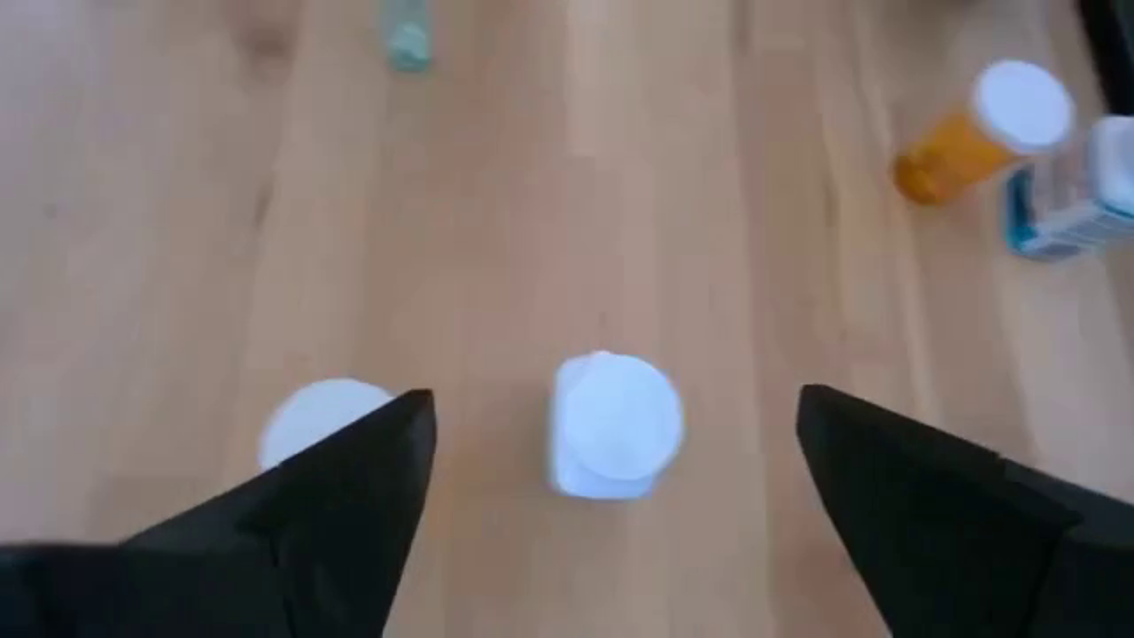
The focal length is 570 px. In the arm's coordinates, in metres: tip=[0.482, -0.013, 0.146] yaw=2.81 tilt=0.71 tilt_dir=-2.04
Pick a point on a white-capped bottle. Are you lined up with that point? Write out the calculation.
White-capped bottle: pixel (617, 426)
Where the gripper would land if lowered vertically: (576, 451)
Error right in the image ≈ 0.012 m
Error up in the image ≈ 0.008 m
Image right, in the arm's axes = (cos(yaw), sin(yaw)) = (cos(2.81), sin(2.81)) = (-0.946, 0.326)
Image up, in the arm's axes = (-sin(yaw), cos(yaw)) = (-0.326, -0.946)
Move = error right × image right + error up × image up = 0.012 × (-0.946, 0.326) + 0.008 × (-0.326, -0.946) = (-0.014, -0.004) m
Goal = tip + move = (0.482, -0.013) + (-0.014, -0.004) = (0.468, -0.017) m
Length of the move = √((-0.014)² + (-0.004)²) = 0.015 m
Lined up (within 0.02 m)? 0.015 < 0.02, so yes
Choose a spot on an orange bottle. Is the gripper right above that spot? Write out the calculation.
Orange bottle: pixel (980, 132)
Where the gripper would land if lowered vertically: (576, 451)
Error right in the image ≈ 0.189 m
Error up in the image ≈ 0.148 m
Image right, in the arm's axes = (cos(yaw), sin(yaw)) = (cos(2.81), sin(2.81)) = (-0.946, 0.326)
Image up, in the arm's axes = (-sin(yaw), cos(yaw)) = (-0.326, -0.946)
Move = error right × image right + error up × image up = 0.189 × (-0.946, 0.326) + 0.148 × (-0.326, -0.946) = (-0.227, -0.078) m
Goal = tip + move = (0.482, -0.013) + (-0.227, -0.078) = (0.255, -0.091) m
Length of the move = √((-0.227)² + (-0.078)²) = 0.240 m
Lined up (within 0.02 m)? 0.240 ≥ 0.02, so no
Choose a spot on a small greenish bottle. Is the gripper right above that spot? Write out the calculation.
Small greenish bottle: pixel (408, 36)
Where the gripper would land if lowered vertically: (576, 451)
Error right in the image ≈ -0.078 m
Error up in the image ≈ 0.211 m
Image right, in the arm's axes = (cos(yaw), sin(yaw)) = (cos(2.81), sin(2.81)) = (-0.946, 0.326)
Image up, in the arm's axes = (-sin(yaw), cos(yaw)) = (-0.326, -0.946)
Move = error right × image right + error up × image up = -0.078 × (-0.946, 0.326) + 0.211 × (-0.326, -0.946) = (0.005, -0.225) m
Goal = tip + move = (0.482, -0.013) + (0.005, -0.225) = (0.487, -0.238) m
Length of the move = √(0.005² + (-0.225)²) = 0.225 m
Lined up (within 0.02 m)? 0.225 ≥ 0.02, so no
